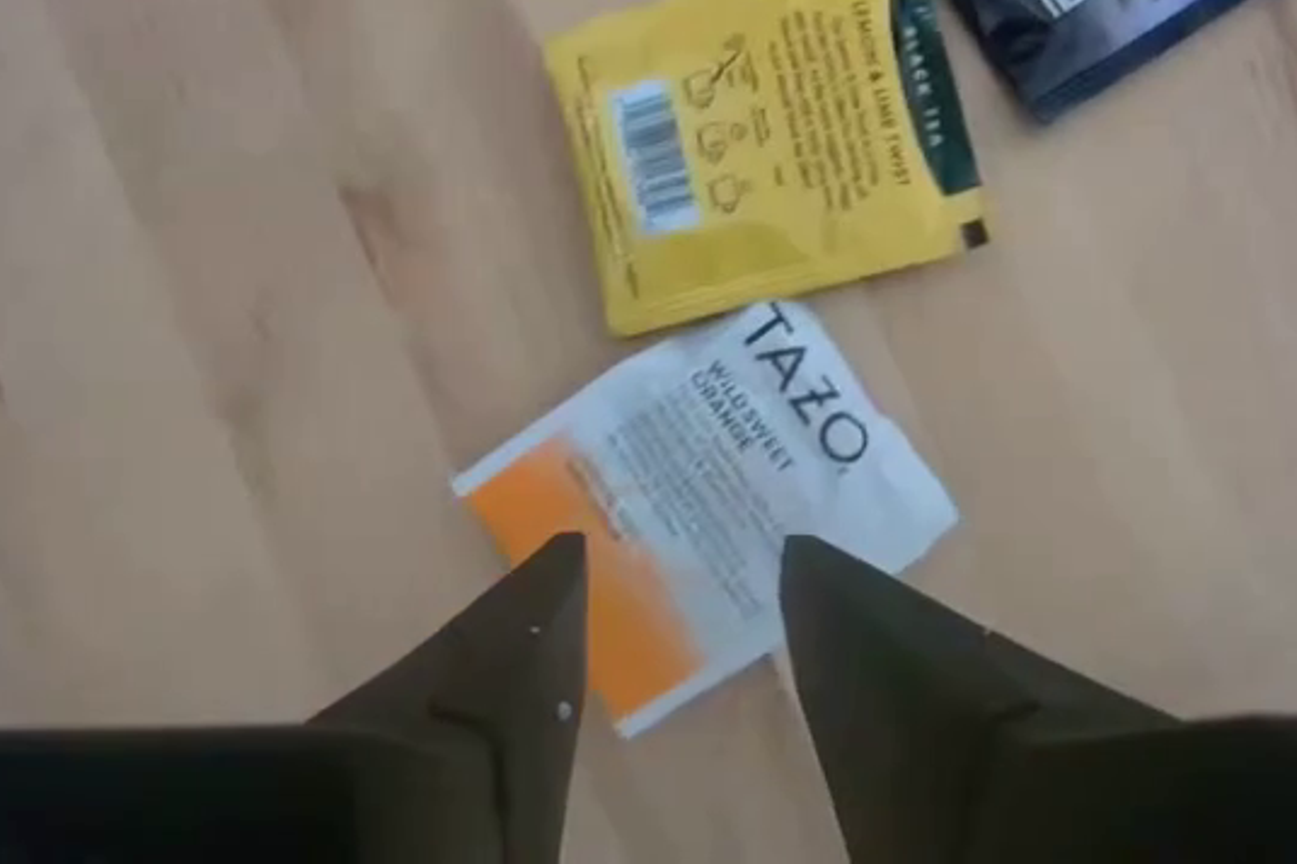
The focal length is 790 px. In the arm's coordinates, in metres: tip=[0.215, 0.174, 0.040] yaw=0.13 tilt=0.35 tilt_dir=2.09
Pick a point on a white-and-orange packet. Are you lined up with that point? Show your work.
White-and-orange packet: pixel (700, 507)
Where the gripper would land: (708, 515)
Gap right in the picture ≈ -0.002 m
Gap up in the picture ≈ 0.001 m
Picture right, in the arm's axes = (cos(yaw), sin(yaw)) = (cos(0.13), sin(0.13)) = (0.992, 0.130)
Picture up, in the arm's axes = (-sin(yaw), cos(yaw)) = (-0.130, 0.992)
Move = gap right × picture right + gap up × picture up = -0.002 × (0.992, 0.130) + 0.001 × (-0.130, 0.992) = (-0.002, 0.001) m
New position = tip + move = (0.215, 0.174) + (-0.002, 0.001) = (0.213, 0.175) m
Length of the move = √((-0.002)² + 0.001²) = 0.002 m
Lined up (within 0.02 m)? 0.002 < 0.02, so yes
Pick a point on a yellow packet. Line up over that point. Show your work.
Yellow packet: pixel (761, 139)
Where the gripper would land: (708, 515)
Gap right in the picture ≈ 0.010 m
Gap up in the picture ≈ 0.075 m
Picture right, in the arm's axes = (cos(yaw), sin(yaw)) = (cos(0.13), sin(0.13)) = (0.992, 0.130)
Picture up, in the arm's axes = (-sin(yaw), cos(yaw)) = (-0.130, 0.992)
Move = gap right × picture right + gap up × picture up = 0.010 × (0.992, 0.130) + 0.075 × (-0.130, 0.992) = (0.000, 0.076) m
New position = tip + move = (0.215, 0.174) + (0.000, 0.076) = (0.215, 0.250) m
Length of the move = √(0.000² + 0.076²) = 0.076 m
Lined up to begin with (within 0.02 m)? 0.076 ≥ 0.02, so no
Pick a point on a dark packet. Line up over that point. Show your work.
Dark packet: pixel (1087, 30)
Where the gripper would land: (708, 515)
Gap right in the picture ≈ 0.071 m
Gap up in the picture ≈ 0.093 m
Picture right, in the arm's axes = (cos(yaw), sin(yaw)) = (cos(0.13), sin(0.13)) = (0.992, 0.130)
Picture up, in the arm's axes = (-sin(yaw), cos(yaw)) = (-0.130, 0.992)
Move = gap right × picture right + gap up × picture up = 0.071 × (0.992, 0.130) + 0.093 × (-0.130, 0.992) = (0.058, 0.101) m
New position = tip + move = (0.215, 0.174) + (0.058, 0.101) = (0.273, 0.275) m
Length of the move = √(0.058² + 0.101²) = 0.116 m
Lined up to begin with (within 0.02 m)? 0.116 ≥ 0.02, so no
